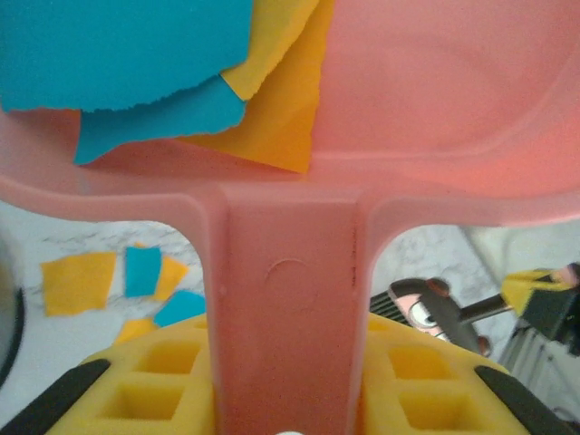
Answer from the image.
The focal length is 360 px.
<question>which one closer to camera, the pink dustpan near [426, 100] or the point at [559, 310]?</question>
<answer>The pink dustpan near [426, 100].</answer>
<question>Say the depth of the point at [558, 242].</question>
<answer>68.7 centimetres.</answer>
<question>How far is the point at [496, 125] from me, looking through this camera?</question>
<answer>8.1 centimetres.</answer>
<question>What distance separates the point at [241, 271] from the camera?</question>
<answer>6.2 centimetres.</answer>
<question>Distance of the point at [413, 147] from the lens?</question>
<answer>8.4 centimetres.</answer>
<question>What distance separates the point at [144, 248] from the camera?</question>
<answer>40.3 centimetres.</answer>
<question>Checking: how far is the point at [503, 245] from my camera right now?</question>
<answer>76.0 centimetres.</answer>
